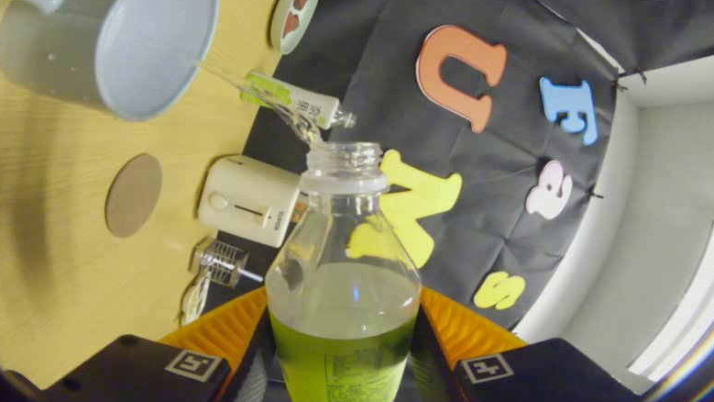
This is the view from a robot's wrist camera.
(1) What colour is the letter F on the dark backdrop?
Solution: Blue
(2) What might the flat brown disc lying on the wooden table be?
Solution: A round coaster
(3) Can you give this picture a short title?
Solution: Gripper Pouring From an Open Bottle
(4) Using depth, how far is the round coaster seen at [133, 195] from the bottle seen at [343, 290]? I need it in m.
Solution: 0.342 m
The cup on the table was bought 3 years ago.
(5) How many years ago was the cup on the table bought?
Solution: The cup was bought 3 years ago.
